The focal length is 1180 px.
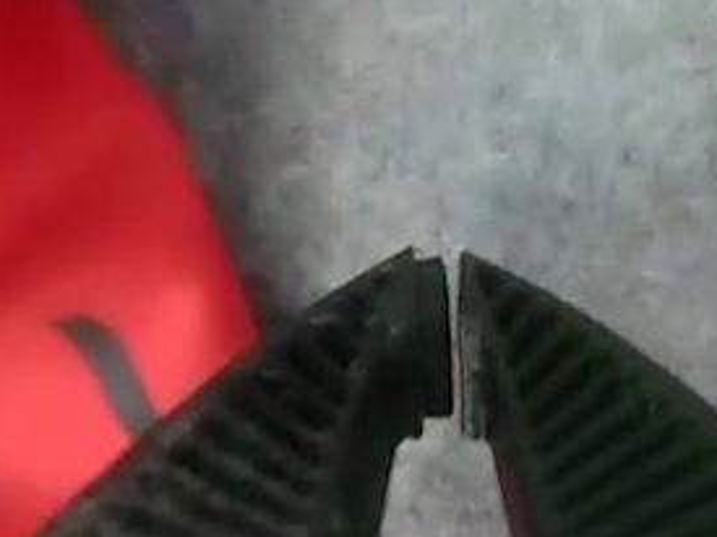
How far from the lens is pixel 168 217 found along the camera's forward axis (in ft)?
0.41

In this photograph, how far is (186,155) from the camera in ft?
0.44

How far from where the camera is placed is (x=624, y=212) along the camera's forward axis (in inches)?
5.21

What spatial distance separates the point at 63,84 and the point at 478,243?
48 mm

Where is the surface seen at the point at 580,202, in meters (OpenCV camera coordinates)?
(0.025, -0.007, 0.132)

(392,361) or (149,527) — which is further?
(392,361)

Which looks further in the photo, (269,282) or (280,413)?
(269,282)

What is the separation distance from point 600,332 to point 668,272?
23 mm

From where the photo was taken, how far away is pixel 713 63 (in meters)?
0.13

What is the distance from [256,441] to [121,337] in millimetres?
31

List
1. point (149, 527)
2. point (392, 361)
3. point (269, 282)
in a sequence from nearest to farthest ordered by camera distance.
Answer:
1. point (149, 527)
2. point (392, 361)
3. point (269, 282)

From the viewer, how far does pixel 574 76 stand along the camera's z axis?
12.8 cm

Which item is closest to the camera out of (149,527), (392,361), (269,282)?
(149,527)

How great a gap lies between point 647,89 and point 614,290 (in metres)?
0.02

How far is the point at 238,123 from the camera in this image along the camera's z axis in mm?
133

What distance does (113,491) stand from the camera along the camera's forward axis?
0.326 feet

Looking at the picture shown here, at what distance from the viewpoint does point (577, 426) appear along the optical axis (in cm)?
10.4

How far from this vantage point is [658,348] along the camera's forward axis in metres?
0.14

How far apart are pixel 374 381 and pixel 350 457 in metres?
0.01

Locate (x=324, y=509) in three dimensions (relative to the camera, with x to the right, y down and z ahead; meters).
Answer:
(-0.002, 0.019, 0.098)

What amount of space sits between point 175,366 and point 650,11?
63 mm

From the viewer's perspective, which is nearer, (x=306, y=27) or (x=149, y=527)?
(x=149, y=527)

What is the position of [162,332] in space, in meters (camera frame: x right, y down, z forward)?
(-0.020, 0.006, 0.129)
